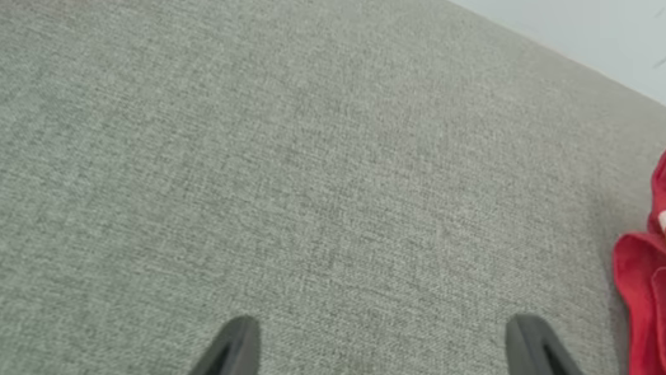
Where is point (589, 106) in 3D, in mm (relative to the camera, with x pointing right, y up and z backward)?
(131, 41, -325)

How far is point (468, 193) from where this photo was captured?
0.707 feet

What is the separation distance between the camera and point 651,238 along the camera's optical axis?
0.20m

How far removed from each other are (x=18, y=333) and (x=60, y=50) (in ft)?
0.33

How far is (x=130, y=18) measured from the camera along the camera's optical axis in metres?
0.22

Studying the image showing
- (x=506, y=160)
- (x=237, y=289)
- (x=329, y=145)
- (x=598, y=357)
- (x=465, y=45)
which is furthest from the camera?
(x=465, y=45)

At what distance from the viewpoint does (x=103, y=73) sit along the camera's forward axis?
0.642ft

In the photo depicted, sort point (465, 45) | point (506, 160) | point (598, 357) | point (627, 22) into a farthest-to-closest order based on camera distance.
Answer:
point (627, 22) > point (465, 45) > point (506, 160) > point (598, 357)

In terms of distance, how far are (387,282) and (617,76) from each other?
51.8 centimetres

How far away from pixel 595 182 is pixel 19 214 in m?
0.21

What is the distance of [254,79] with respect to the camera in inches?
8.68

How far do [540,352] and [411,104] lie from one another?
16.8 centimetres

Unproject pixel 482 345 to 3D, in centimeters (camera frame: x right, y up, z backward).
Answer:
(4.1, -4.4, -16.7)

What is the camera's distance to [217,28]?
0.24m

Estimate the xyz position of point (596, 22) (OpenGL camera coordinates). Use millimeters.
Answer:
(238, 148, -584)

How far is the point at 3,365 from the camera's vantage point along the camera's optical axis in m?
0.12

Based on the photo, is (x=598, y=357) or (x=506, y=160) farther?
(x=506, y=160)

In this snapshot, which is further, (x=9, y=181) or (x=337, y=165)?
(x=337, y=165)

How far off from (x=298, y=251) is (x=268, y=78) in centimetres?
7.9

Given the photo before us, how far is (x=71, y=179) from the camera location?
16.1cm

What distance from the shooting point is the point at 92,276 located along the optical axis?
14.3cm

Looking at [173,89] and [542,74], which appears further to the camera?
[542,74]

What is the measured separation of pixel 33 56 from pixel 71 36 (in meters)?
0.02
